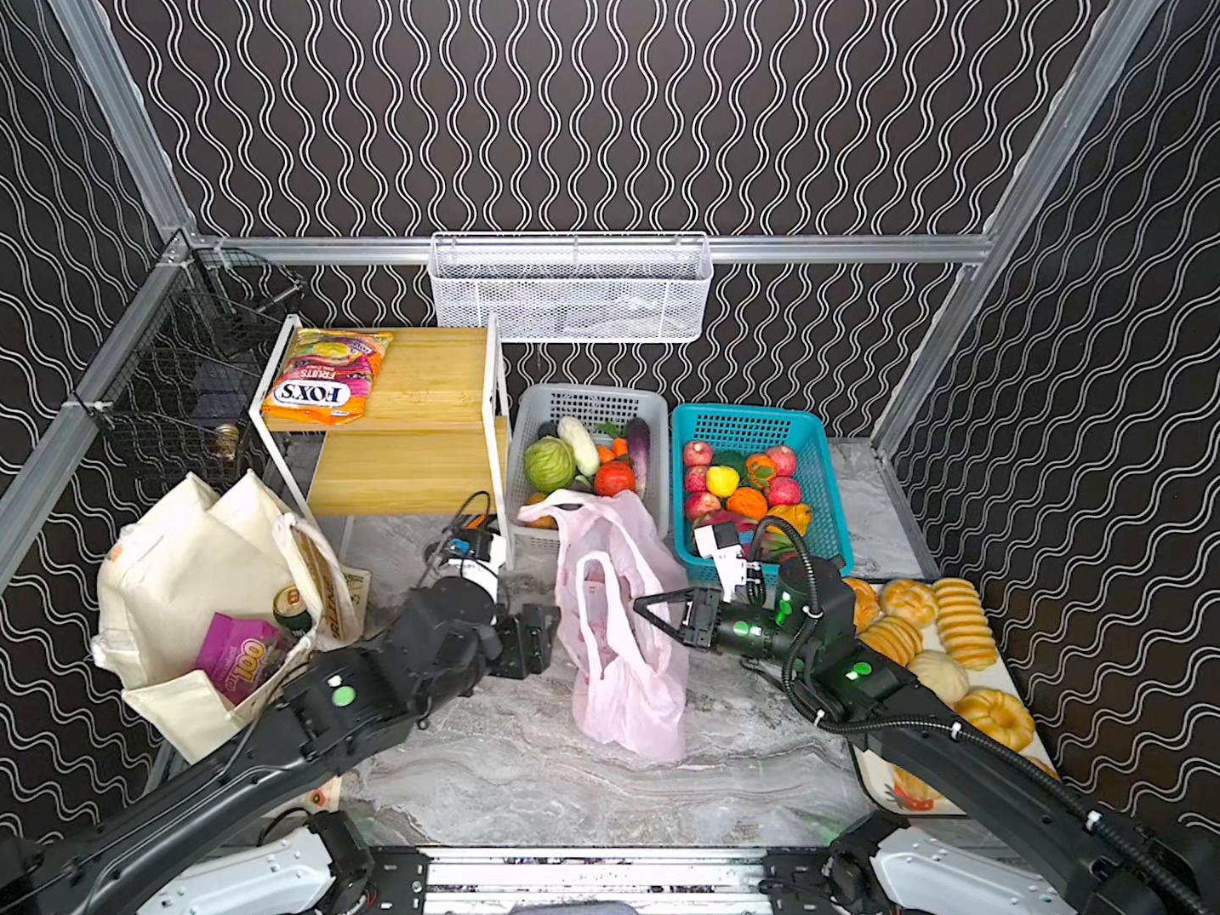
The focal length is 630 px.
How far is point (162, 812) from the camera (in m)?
0.428
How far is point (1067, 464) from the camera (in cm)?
80.7
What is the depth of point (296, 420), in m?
0.779
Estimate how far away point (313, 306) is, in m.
1.058
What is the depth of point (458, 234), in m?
0.960
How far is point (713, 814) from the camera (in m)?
0.819
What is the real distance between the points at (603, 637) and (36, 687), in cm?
60.5
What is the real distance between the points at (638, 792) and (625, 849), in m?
0.070
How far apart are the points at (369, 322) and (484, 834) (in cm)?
80.9
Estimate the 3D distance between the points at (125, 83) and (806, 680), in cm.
104.7
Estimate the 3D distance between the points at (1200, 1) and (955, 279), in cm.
38.3
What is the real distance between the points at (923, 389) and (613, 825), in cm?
90.8
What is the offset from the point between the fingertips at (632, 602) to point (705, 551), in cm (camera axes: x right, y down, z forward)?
7.9, -6.0, -2.5
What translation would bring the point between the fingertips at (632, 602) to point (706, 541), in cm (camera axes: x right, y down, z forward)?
7.9, -7.2, -2.7
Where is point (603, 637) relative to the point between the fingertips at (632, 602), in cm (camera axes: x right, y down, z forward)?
-4.4, 1.8, -11.3
